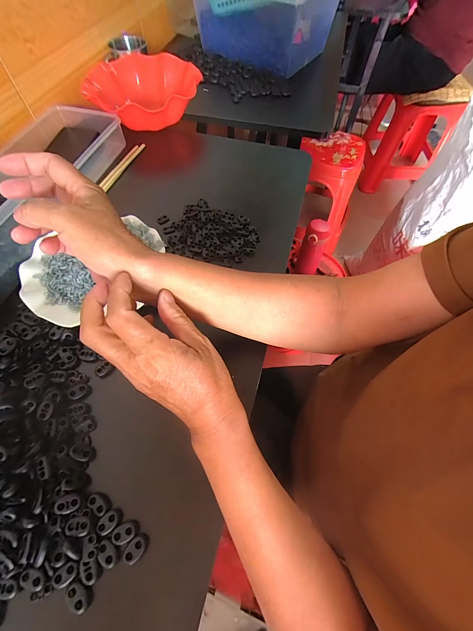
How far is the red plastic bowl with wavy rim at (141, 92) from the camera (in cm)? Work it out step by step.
Edge pixels: (80, 90), (197, 90)
Real size ≈ 24.9 cm
Apparent size = 197 - 80 = 117 px
Focal length ≈ 270 px
Distance = focal length · real size / apparent size = 270 · 24.9 / 117 = 57.5 cm
